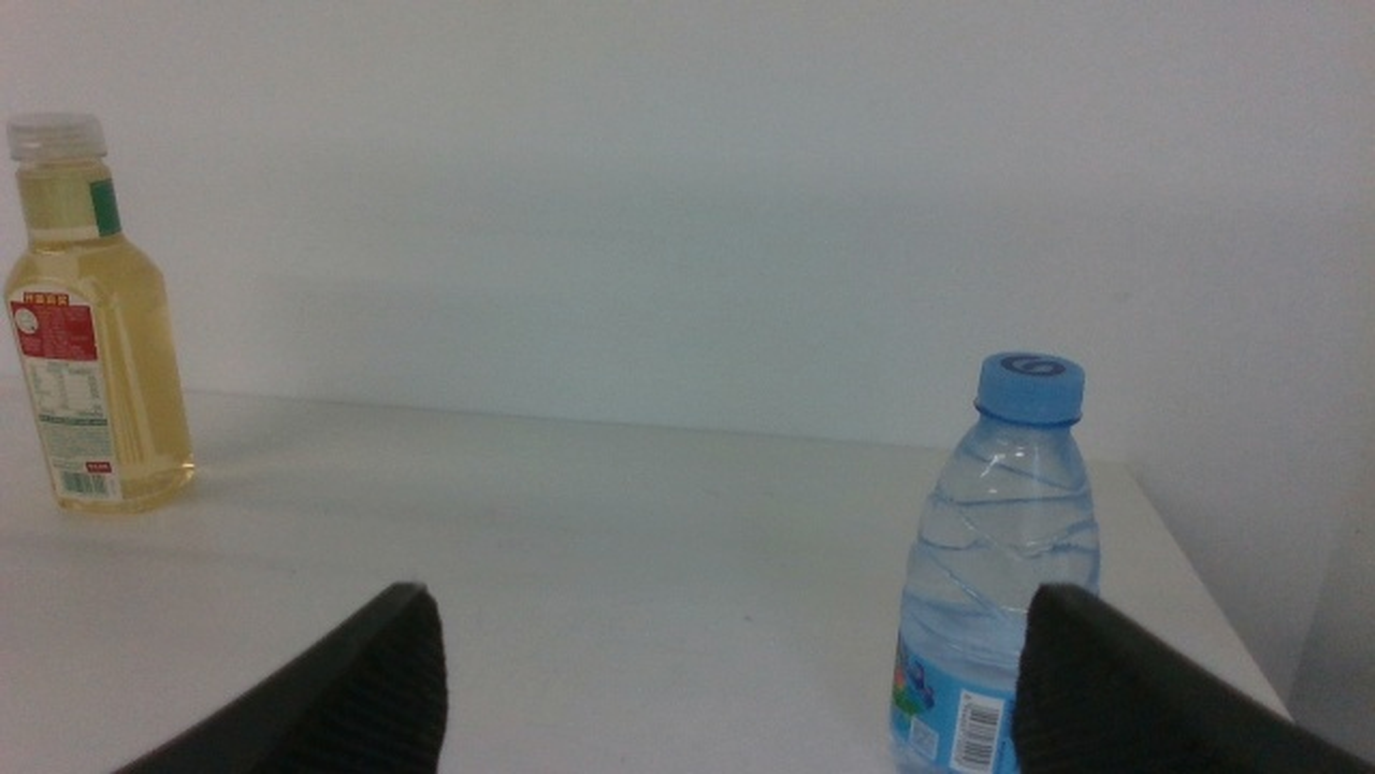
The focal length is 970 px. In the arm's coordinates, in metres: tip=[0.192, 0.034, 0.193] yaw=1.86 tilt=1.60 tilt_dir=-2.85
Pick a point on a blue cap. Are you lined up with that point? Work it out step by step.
Blue cap: at (1028, 383)
Where the gripper would land if it went straight down: below the picture
Gap right in the picture ~ 0.099 m
Gap up in the picture ~ 0.186 m
Picture right, in the arm's axes = (cos(yaw), sin(yaw)) = (cos(1.86), sin(1.86)) = (-0.285, 0.958)
Picture up, in the arm's axes = (-sin(yaw), cos(yaw)) = (-0.958, -0.285)
Move = gap right * picture right + gap up * picture up = 0.099 * (-0.285, 0.958) + 0.186 * (-0.958, -0.285) = (-0.206, 0.042) m
Target = tip + move = (0.192, 0.034) + (-0.206, 0.042) = (-0.014, 0.076) m
Distance to move = sqrt((-0.206)**2 + 0.042**2) = 0.210 m
Lined up (within 0.02 m)? 0.210 >= 0.02, so no
